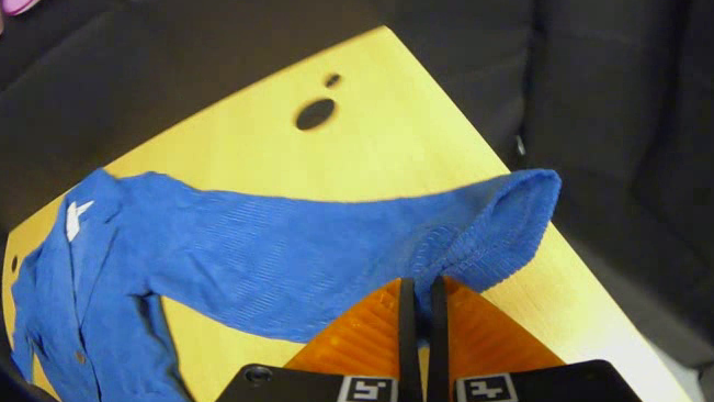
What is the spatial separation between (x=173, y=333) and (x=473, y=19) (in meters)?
0.63

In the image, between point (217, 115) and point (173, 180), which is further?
point (217, 115)

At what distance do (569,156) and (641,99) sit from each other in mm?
250

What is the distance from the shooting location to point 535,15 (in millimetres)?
452

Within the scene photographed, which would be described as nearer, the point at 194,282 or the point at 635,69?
the point at 194,282

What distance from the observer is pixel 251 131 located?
0.42 m

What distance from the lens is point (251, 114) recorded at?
44.5 centimetres

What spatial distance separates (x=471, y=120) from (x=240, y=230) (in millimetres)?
541

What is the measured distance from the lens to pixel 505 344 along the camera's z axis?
9.0 centimetres

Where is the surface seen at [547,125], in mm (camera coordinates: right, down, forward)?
(389, -164, 623)

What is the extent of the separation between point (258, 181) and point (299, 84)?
0.588 ft

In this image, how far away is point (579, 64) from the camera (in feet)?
1.48

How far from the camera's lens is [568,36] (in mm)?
426

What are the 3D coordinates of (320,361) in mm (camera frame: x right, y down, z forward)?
(-12, 53, 90)

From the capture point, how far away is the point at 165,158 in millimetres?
469

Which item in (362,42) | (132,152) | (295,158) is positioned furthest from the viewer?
(132,152)

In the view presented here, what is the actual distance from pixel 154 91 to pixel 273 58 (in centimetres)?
20.2

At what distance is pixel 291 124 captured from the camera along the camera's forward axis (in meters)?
0.40

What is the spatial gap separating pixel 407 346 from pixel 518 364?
0.104 feet

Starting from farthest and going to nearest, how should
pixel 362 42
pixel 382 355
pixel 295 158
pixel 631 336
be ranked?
pixel 362 42, pixel 295 158, pixel 631 336, pixel 382 355

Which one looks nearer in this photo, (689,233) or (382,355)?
(382,355)

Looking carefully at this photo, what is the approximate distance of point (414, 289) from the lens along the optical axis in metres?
0.14

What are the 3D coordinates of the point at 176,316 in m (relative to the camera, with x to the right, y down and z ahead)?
(-0.182, 0.138, 0.297)
